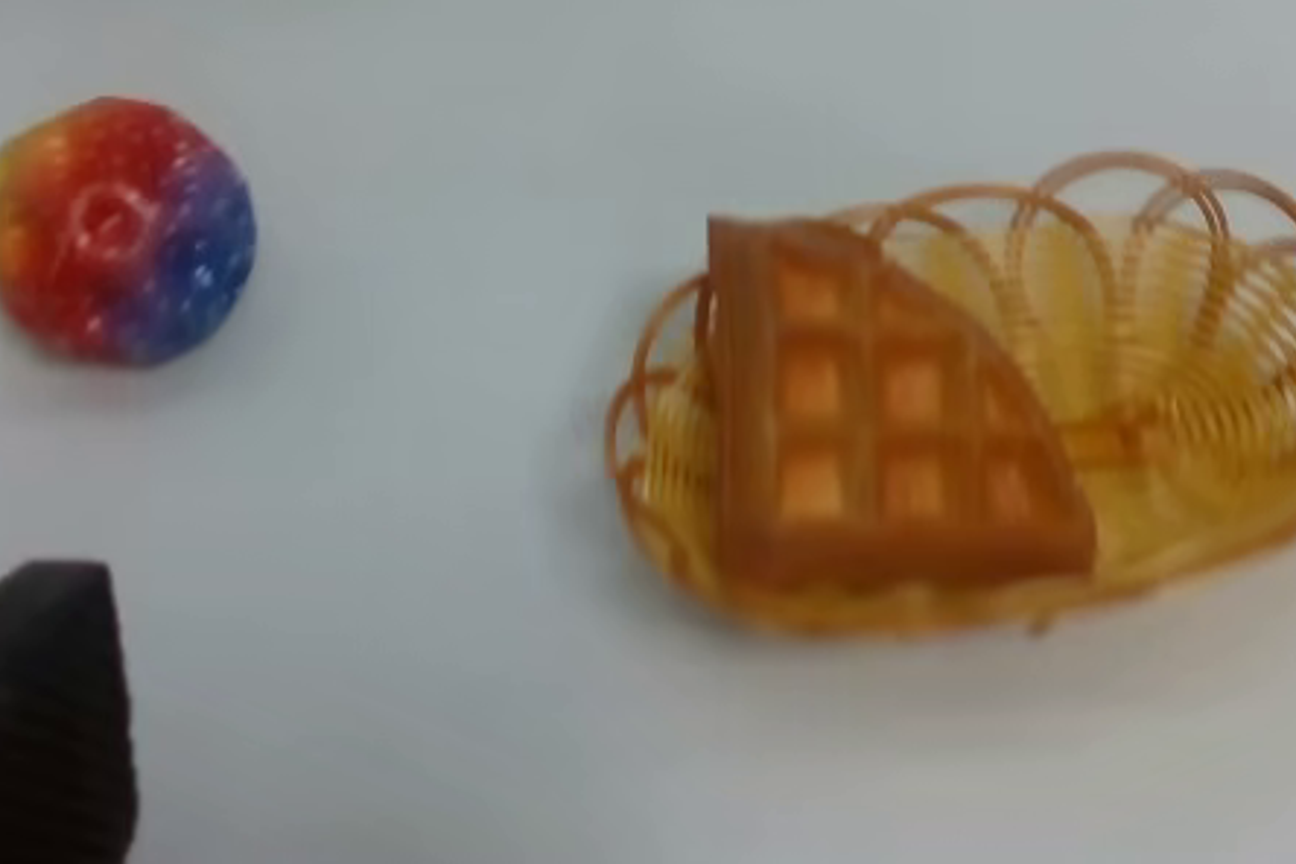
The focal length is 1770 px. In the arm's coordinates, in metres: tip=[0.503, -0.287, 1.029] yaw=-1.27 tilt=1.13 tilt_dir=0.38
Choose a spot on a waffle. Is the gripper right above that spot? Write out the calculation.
Waffle: pixel (874, 413)
Where the gripper would land: below the image
Error right in the image ≈ 0.008 m
Error up in the image ≈ 0.166 m
Image right, in the arm's axes = (cos(yaw), sin(yaw)) = (cos(-1.27), sin(-1.27)) = (0.296, -0.955)
Image up, in the arm's axes = (-sin(yaw), cos(yaw)) = (0.955, 0.296)
Move = error right × image right + error up × image up = 0.008 × (0.296, -0.955) + 0.166 × (0.955, 0.296) = (0.161, 0.041) m
Target = tip + move = (0.503, -0.287) + (0.161, 0.041) = (0.664, -0.246) m
Length of the move = √(0.161² + 0.041²) = 0.166 m
Lined up (within 0.02 m)? 0.166 ≥ 0.02, so no
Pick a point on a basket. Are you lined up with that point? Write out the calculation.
Basket: pixel (1206, 337)
Where the gripper would land: below the image
Error right in the image ≈ 0.089 m
Error up in the image ≈ 0.213 m
Image right, in the arm's axes = (cos(yaw), sin(yaw)) = (cos(-1.27), sin(-1.27)) = (0.296, -0.955)
Image up, in the arm's axes = (-sin(yaw), cos(yaw)) = (0.955, 0.296)
Move = error right × image right + error up × image up = 0.089 × (0.296, -0.955) + 0.213 × (0.955, 0.296) = (0.230, -0.022) m
Target = tip + move = (0.503, -0.287) + (0.230, -0.022) = (0.733, -0.309) m
Length of the move = √(0.230² + (-0.022)²) = 0.231 m
Lined up (within 0.02 m)? 0.231 ≥ 0.02, so no
